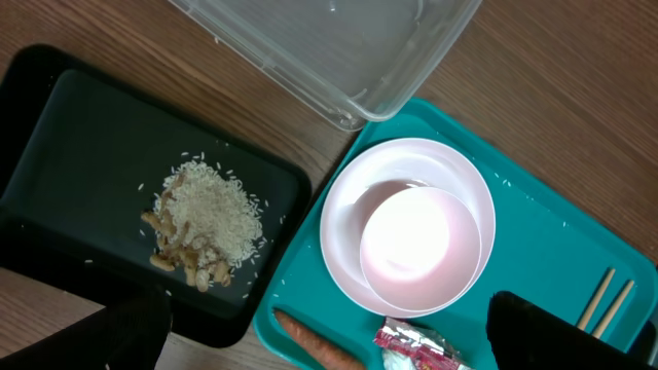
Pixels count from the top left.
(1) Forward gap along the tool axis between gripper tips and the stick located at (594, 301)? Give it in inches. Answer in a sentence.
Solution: Looking down the gripper's axis, the fingertips are behind the stick located at (594, 301) by 8.8 inches.
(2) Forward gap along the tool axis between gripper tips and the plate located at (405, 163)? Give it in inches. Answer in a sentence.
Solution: Looking down the gripper's axis, the fingertips are behind the plate located at (405, 163) by 9.8 inches.
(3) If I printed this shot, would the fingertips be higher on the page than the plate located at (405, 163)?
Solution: No.
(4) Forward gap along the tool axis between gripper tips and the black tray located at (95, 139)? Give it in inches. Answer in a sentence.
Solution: Looking down the gripper's axis, the fingertips are behind the black tray located at (95, 139) by 9.1 inches.
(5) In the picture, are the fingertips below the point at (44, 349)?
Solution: No.
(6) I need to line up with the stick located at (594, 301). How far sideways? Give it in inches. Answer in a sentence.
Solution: The TCP must translate sideways to align with the stick located at (594, 301), by 12.4 inches to the right.
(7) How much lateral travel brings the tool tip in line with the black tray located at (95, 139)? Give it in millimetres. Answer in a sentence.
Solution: The left/right gap between the gripper fingers and the black tray located at (95, 139) measures 224 millimetres to the left.
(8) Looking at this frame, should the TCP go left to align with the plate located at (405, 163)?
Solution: No.
